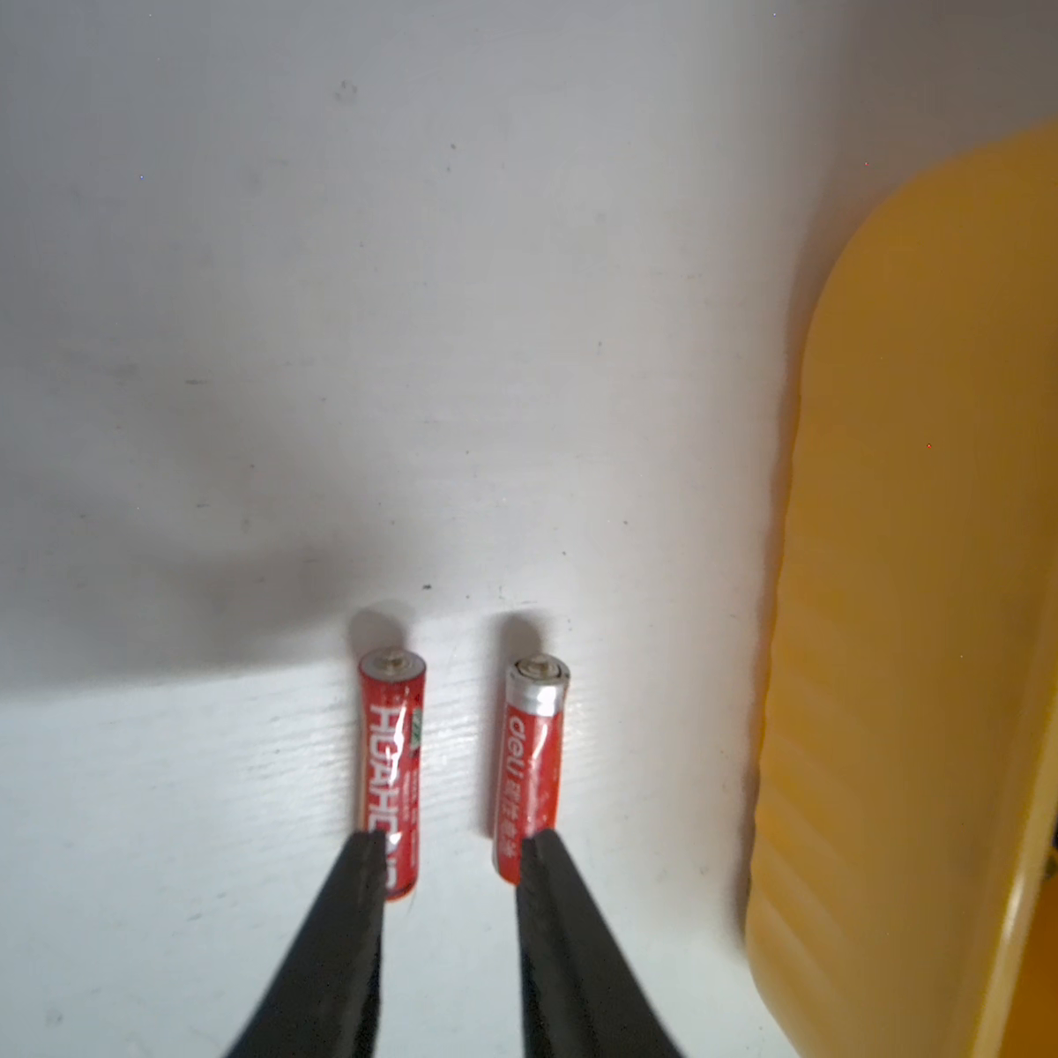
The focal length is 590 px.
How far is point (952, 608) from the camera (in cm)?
9.8
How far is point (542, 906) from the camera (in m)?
0.080
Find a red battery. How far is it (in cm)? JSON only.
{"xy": [391, 670], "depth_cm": 11.3}
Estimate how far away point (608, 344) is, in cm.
11.9
